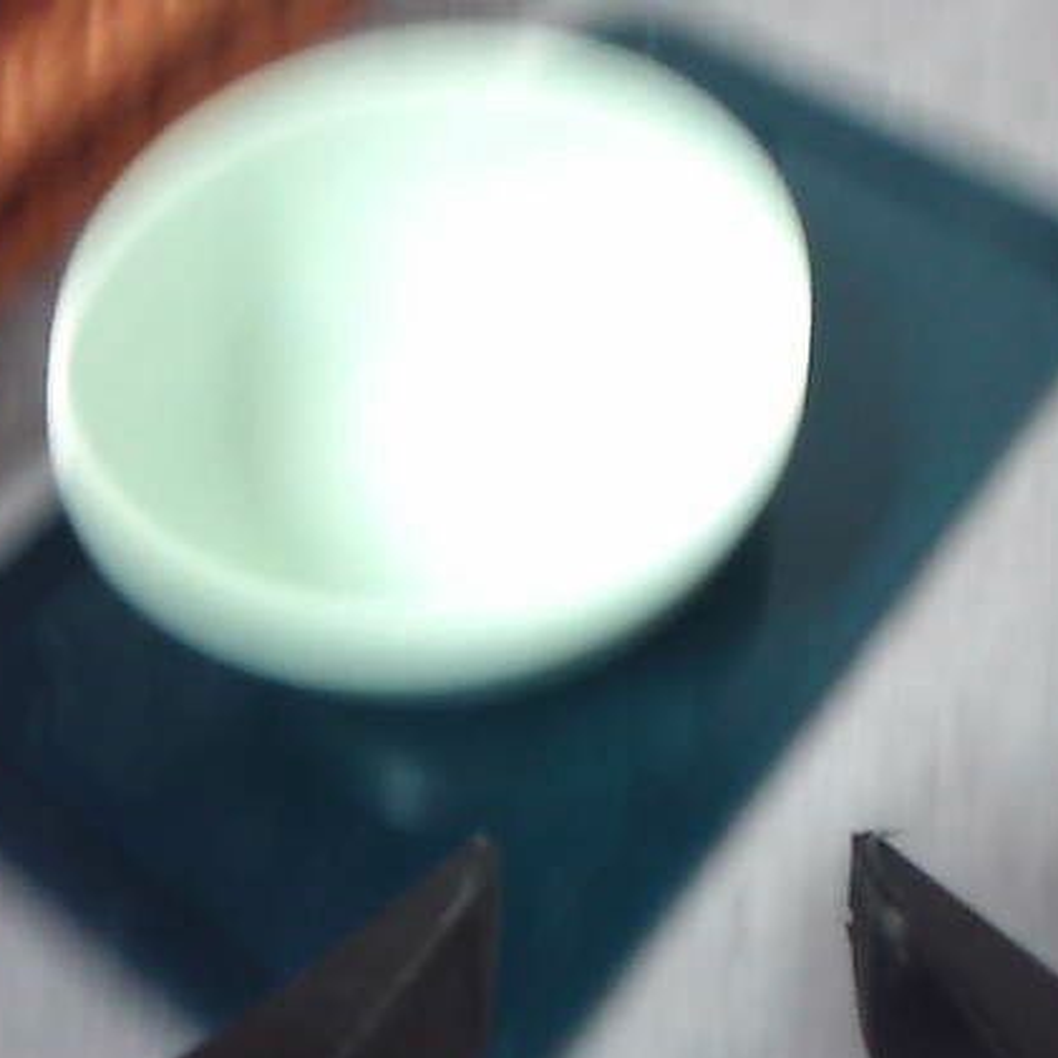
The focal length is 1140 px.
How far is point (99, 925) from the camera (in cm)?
21.4
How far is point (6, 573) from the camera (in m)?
0.245
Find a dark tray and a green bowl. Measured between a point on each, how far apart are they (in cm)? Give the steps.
Dark tray: at (220, 817), depth ≈ 22.4 cm
Green bowl: at (432, 351), depth ≈ 25.1 cm
Difference across the image ≈ 10.4 cm
Depth difference = 25.1 − 22.4 = 2.7 cm
Distance = √(difference across the image² + depth difference²) = √(10.4² + 2.7²) = 10.7 cm
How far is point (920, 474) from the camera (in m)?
0.251
